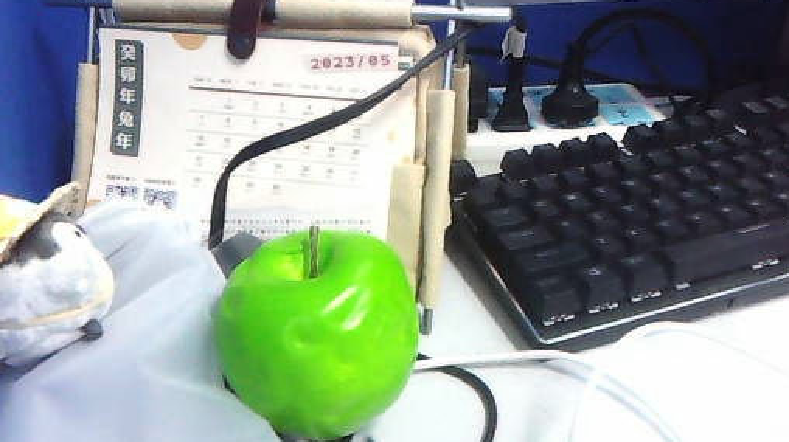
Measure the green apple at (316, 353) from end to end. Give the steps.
Physical span ≈ 7.7 cm
Opposite edges: (316, 231), (316, 438)
Span in the image = 438 - 231 = 207 px
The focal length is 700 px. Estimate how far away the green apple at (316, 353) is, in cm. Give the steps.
Depth = focal length · physical span / span in the image = 700 · 7.7 / 207 = 26.0 cm
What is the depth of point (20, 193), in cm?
35.9
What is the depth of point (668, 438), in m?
0.291
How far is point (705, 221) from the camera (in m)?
0.366
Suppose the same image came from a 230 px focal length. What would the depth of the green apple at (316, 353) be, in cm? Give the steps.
Depth = focal length · physical span / span in the image = 230 · 7.7 / 207 = 8.6 cm
